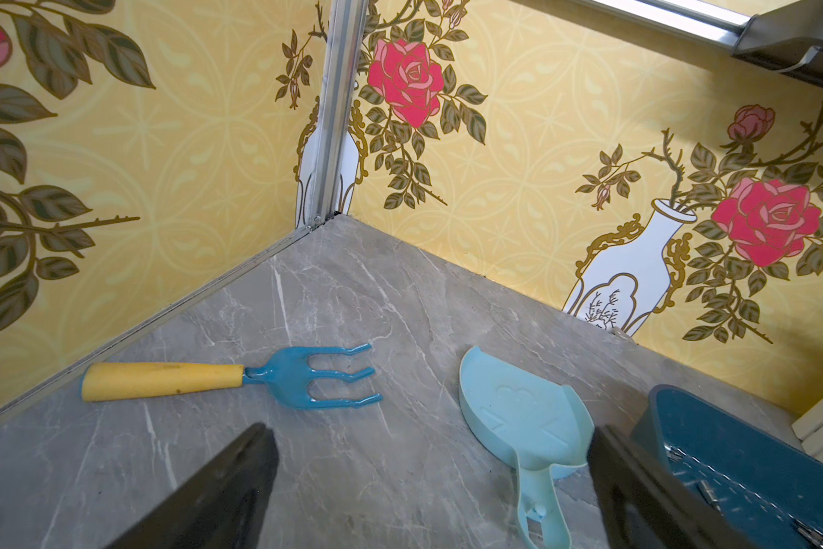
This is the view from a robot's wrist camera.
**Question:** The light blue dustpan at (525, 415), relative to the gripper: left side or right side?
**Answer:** It's right for the light blue dustpan at (525, 415).

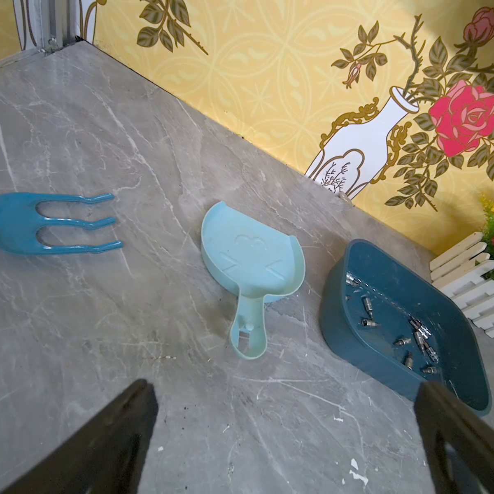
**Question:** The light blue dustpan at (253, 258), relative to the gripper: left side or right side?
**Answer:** It's left for the light blue dustpan at (253, 258).

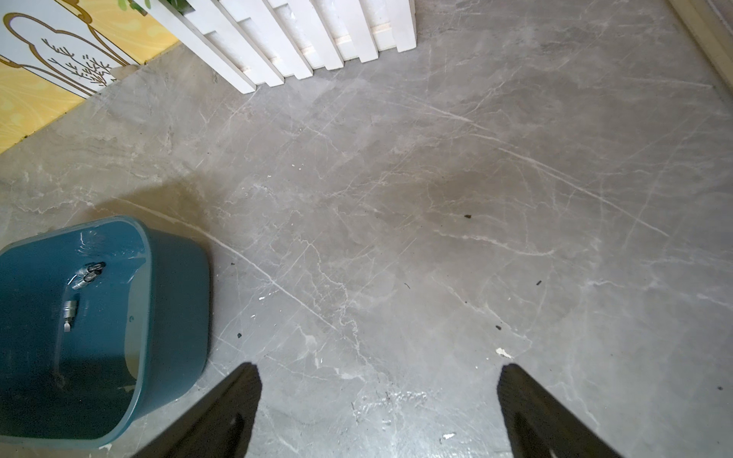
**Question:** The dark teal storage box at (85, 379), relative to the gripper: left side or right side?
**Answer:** It's left for the dark teal storage box at (85, 379).

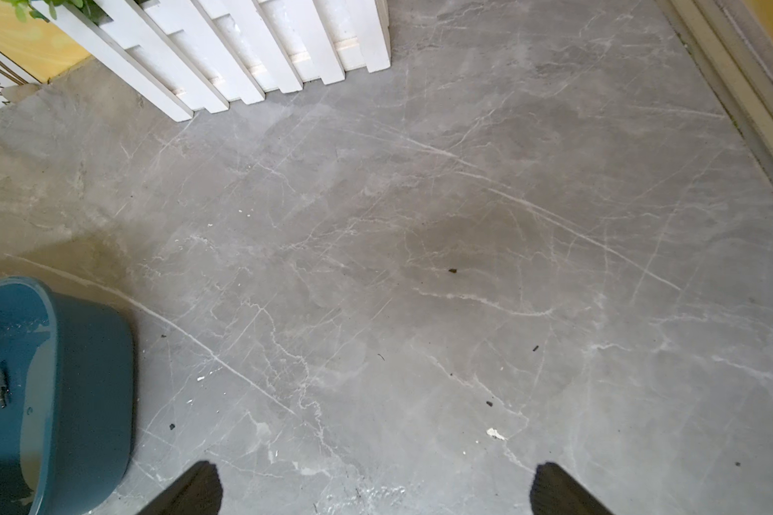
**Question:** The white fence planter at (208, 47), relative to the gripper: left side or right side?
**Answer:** It's left for the white fence planter at (208, 47).

